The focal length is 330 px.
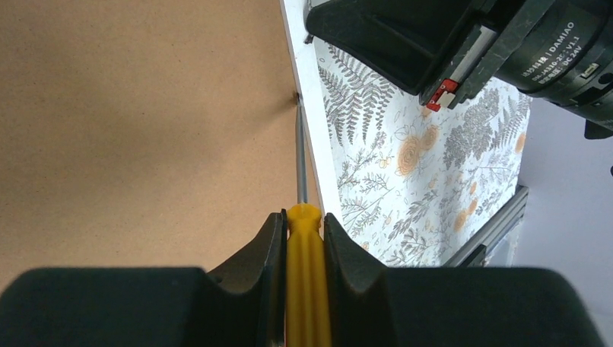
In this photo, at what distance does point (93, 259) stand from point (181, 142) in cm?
8.2

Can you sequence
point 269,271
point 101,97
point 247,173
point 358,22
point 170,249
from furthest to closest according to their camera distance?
point 247,173
point 170,249
point 358,22
point 101,97
point 269,271

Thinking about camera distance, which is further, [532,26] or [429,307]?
[532,26]

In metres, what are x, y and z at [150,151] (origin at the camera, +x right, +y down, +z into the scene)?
(-0.089, -0.013, 0.188)

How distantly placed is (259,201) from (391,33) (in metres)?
0.15

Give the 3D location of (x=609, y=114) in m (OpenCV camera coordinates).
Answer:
(0.161, -0.031, 0.169)

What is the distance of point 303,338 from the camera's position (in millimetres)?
89

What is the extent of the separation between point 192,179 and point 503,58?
186 millimetres

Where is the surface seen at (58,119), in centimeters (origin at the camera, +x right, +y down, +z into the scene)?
(-11.8, -2.6, 15.7)

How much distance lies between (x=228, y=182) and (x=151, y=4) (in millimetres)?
113

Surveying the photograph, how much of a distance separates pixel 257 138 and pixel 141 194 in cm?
8.3

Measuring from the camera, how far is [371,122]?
30.6 cm

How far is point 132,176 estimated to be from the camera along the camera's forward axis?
0.610 ft

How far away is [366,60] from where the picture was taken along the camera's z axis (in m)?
0.20

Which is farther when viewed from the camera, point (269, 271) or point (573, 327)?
point (269, 271)

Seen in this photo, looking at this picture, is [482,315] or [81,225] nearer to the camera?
[482,315]

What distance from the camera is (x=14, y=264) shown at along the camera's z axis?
16.3 centimetres

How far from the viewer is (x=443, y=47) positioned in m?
0.17

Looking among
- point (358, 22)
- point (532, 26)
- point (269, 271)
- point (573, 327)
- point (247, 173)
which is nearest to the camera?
point (573, 327)

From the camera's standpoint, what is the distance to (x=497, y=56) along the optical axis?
0.506ft

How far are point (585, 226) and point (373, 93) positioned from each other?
2.167 feet

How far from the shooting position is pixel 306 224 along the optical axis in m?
0.13

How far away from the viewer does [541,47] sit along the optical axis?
155 millimetres
